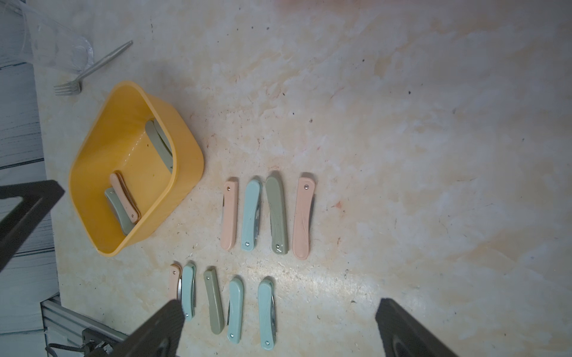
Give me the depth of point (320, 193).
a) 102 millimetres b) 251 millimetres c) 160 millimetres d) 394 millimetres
b
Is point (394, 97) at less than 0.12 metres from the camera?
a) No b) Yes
a
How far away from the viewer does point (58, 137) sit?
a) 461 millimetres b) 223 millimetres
a
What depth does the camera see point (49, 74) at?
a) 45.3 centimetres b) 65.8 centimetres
a
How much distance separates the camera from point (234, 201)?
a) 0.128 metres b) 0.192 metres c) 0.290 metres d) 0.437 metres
c
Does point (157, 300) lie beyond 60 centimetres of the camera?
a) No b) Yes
a
